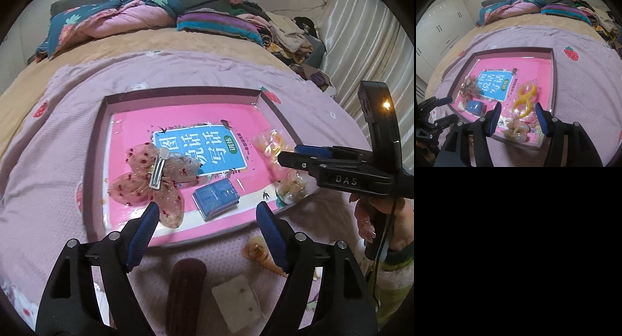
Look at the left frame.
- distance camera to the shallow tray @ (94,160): 16.2 cm
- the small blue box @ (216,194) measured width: 4.6 cm
